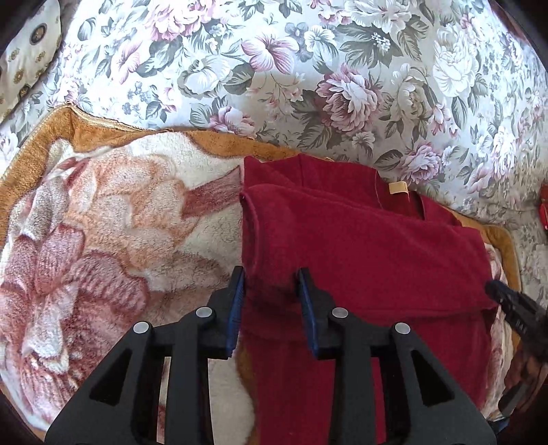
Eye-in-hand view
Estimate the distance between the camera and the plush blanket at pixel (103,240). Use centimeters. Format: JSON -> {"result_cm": 14.4}
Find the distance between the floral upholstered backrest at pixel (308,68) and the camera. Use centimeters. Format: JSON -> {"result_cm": 19.1}
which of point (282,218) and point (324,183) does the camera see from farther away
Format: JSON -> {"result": "point (324,183)"}
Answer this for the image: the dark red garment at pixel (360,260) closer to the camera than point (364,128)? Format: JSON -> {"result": true}
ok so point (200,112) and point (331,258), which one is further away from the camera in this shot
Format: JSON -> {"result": "point (200,112)"}
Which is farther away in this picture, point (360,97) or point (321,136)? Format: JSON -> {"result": "point (321,136)"}
